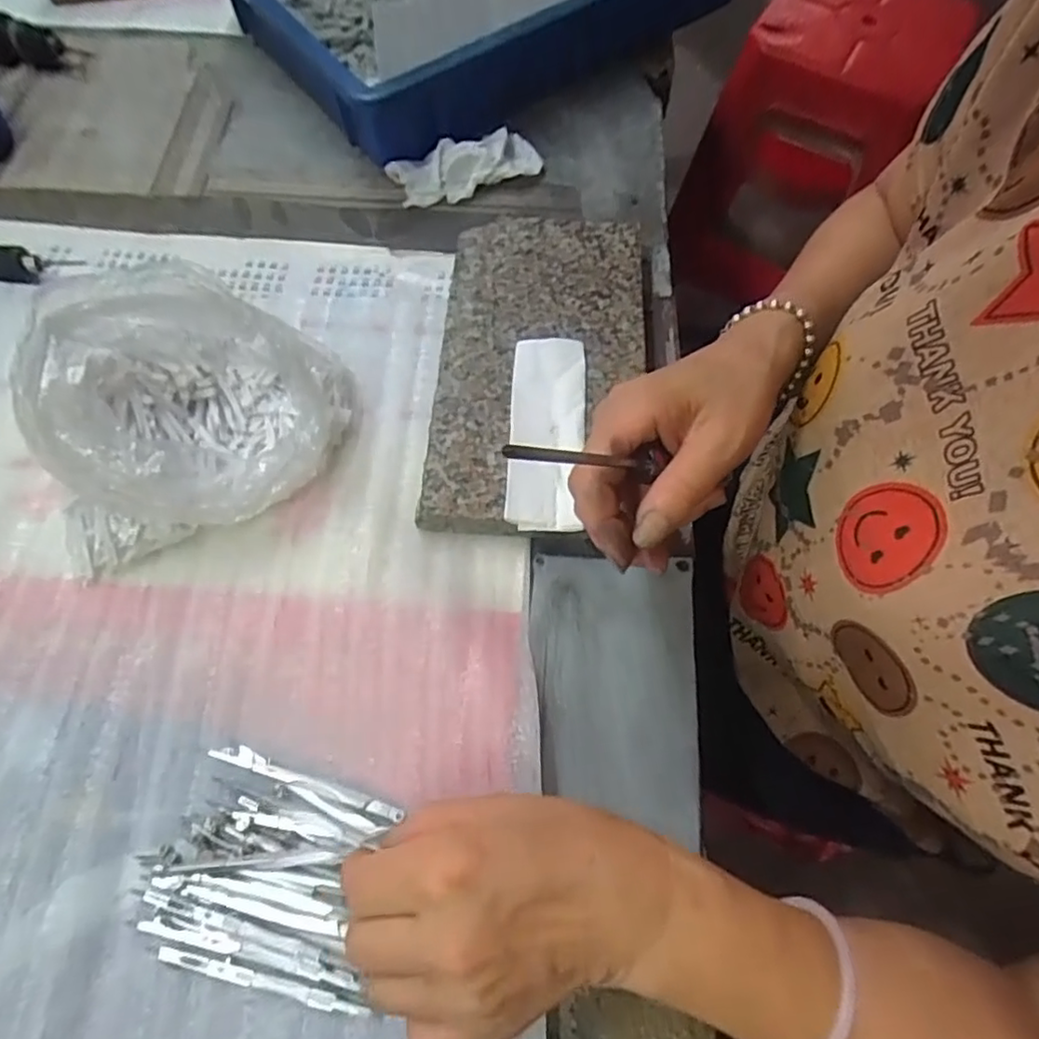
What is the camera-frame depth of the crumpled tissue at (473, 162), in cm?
50.2
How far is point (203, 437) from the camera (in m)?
0.319
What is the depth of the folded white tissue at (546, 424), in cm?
38.5
